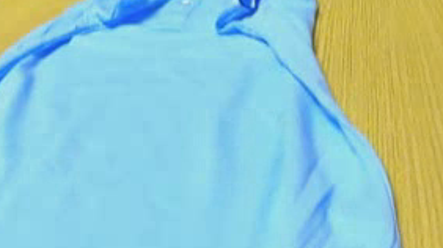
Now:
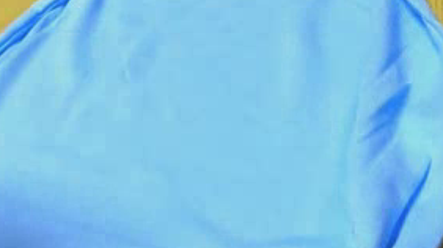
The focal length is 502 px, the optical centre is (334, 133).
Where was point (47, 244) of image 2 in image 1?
out of view
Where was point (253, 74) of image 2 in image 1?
[171, 173]
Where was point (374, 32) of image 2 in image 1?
[285, 136]
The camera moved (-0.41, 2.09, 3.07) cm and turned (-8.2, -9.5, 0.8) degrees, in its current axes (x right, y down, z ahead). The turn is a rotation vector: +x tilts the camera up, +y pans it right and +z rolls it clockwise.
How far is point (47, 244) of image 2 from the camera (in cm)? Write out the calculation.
In image 1: out of view, so can't triangulate
Depth by eye ~ 19.3 cm
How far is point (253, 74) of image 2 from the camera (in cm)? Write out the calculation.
In image 1: (171, 173)
Lens distortion: too large to triangulate
Depth by eye ~ 25.9 cm
